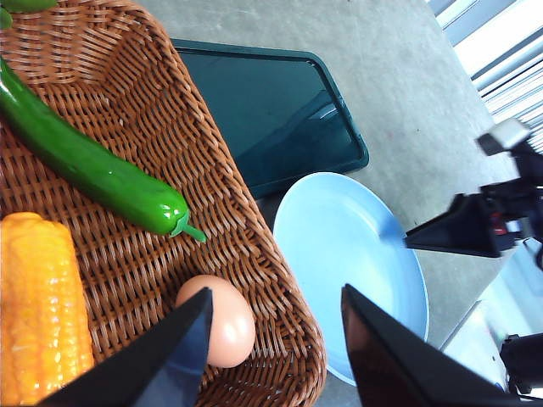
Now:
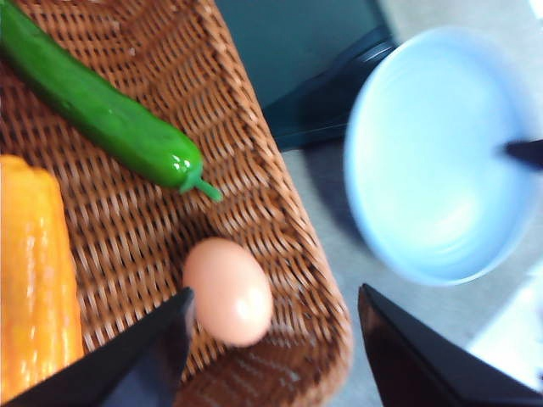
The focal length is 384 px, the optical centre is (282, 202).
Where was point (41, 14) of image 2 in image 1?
[45, 95]
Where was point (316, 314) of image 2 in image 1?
[293, 334]
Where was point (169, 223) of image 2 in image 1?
[159, 266]
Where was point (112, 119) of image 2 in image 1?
[111, 178]
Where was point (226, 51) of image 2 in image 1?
[204, 119]
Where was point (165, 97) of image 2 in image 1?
[151, 159]
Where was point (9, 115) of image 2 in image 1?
[20, 180]
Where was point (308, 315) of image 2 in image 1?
[286, 336]
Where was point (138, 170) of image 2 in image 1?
[134, 220]
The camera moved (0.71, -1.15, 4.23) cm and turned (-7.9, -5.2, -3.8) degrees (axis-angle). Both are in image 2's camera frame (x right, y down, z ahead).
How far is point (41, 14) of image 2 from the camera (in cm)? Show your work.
Match in image 1: (45, 95)
Lens distortion: small
Corrected for the turn = (45, 95) rotated by (7.9, 5.2, 3.8) degrees = (89, 28)
Disparity in x = 89 - 41 = 48 px
Pixels from centre = 89 - 282 = -193 px
Depth = (focal length * move right - pixels from centre * move ahead) / disparity = (384 * 0.71 - (-193) * 4.23) / 48 = (272.64 - (-816.39)) / 48 = 1089.03 / 48 = 22.7 cm
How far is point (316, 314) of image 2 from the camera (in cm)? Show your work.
Match in image 1: (293, 334)
Lens distortion: small
Corrected for the turn = (293, 334) rotated by (7.9, 5.2, 3.8) degrees = (320, 279)
Disparity in y = 279 - 314 = -35 px
Pixels from centre = 279 - 202 = 77 px
Depth = (focal length * move down - pixels from centre * move ahead) / disparity = (384 * (-1.15) - 77 * 4.23) / (-35) = (-441.6 - 325.71) / (-35) = -767.31 / (-35) = 21.9 cm
